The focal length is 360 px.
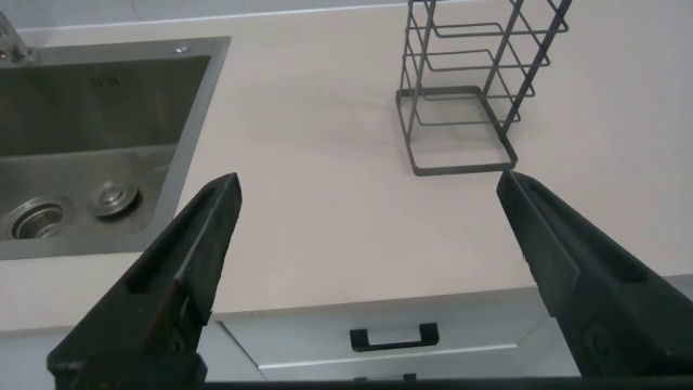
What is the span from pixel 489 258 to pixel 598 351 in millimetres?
278

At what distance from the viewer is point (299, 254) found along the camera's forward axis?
0.351 meters

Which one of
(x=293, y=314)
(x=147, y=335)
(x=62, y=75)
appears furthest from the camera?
(x=62, y=75)

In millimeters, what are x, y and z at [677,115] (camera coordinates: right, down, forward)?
(451, -115, 483)

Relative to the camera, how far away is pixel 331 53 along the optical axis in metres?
0.613

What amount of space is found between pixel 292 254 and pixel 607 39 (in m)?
0.661

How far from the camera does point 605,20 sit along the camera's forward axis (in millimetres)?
661

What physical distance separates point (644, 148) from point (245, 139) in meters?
0.506

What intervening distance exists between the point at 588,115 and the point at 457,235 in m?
0.294

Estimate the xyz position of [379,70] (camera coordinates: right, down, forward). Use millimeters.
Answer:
(53, -207, 574)

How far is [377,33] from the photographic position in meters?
0.659

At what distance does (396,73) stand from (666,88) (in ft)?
1.300

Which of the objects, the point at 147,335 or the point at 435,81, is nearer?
the point at 147,335

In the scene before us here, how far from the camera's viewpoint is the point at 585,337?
0.085 metres

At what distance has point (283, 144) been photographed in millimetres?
459

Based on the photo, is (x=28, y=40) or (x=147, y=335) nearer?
(x=147, y=335)

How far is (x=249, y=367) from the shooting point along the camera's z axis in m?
0.507

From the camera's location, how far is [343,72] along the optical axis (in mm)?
574

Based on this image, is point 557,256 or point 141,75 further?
point 141,75

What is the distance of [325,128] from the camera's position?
479 millimetres

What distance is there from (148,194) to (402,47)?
21.51 inches

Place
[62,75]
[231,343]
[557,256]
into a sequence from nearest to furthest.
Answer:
1. [557,256]
2. [231,343]
3. [62,75]

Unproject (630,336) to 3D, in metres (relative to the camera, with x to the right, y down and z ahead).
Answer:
(0.057, 0.028, 0.071)
